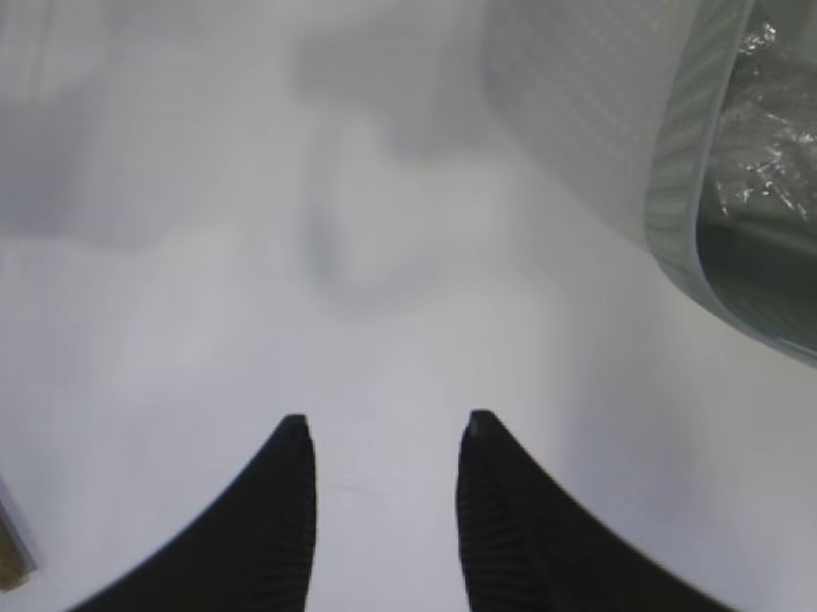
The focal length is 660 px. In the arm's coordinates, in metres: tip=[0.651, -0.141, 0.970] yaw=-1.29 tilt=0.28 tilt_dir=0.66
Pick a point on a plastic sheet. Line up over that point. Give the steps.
Plastic sheet: at (763, 144)
Where the gripper would land: (416, 283)
Gap right in the image ≈ 0.128 m
Gap up in the image ≈ 0.058 m
Image right, in the arm's axes = (cos(yaw), sin(yaw)) = (cos(-1.29), sin(-1.29)) = (0.277, -0.961)
Image up, in the arm's axes = (-sin(yaw), cos(yaw)) = (0.961, 0.277)
Move = gap right × image right + gap up × image up = 0.128 × (0.277, -0.961) + 0.058 × (0.961, 0.277) = (0.091, -0.107) m
Goal = tip + move = (0.651, -0.141) + (0.091, -0.107) = (0.742, -0.248) m
Length of the move = √(0.091² + (-0.107)²) = 0.140 m
Lined up to begin with (within 0.02 m)? 0.140 ≥ 0.02, so no
